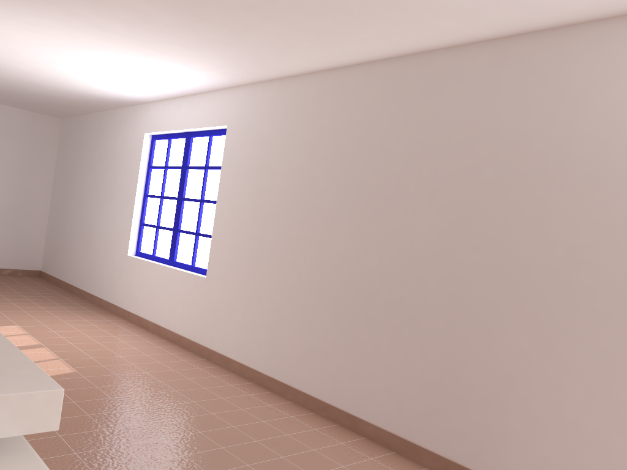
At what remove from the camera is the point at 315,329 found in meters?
3.94

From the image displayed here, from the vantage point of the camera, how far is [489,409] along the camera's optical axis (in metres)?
2.91

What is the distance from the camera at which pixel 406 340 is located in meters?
3.35

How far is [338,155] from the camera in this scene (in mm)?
3942

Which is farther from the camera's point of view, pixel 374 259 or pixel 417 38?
pixel 374 259

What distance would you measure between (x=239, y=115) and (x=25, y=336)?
273 cm

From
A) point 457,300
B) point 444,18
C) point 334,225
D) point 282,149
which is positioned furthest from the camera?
point 282,149

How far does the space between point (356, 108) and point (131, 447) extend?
2.59 meters

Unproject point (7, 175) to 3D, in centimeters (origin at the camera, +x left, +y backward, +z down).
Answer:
(455, -806, -88)

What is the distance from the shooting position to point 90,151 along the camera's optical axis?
7490 millimetres

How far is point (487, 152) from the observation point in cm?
308

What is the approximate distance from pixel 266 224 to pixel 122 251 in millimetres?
2701

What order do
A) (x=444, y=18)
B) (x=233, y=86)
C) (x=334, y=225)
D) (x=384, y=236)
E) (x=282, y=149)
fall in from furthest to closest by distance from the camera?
(x=233, y=86), (x=282, y=149), (x=334, y=225), (x=384, y=236), (x=444, y=18)

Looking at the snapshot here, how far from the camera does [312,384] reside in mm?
3901

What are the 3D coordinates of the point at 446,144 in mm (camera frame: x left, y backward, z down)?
(-802, -3284, -546)

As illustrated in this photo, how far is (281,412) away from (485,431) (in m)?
1.42

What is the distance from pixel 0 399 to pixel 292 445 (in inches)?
88.2

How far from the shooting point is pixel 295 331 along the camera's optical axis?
4090 mm

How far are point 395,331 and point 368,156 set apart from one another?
1.20m

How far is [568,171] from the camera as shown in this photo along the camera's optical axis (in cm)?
274

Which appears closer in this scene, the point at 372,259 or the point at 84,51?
the point at 372,259

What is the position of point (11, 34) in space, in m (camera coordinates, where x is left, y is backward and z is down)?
(2.41, -4.34, -1.60)

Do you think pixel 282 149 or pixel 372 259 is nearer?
pixel 372 259
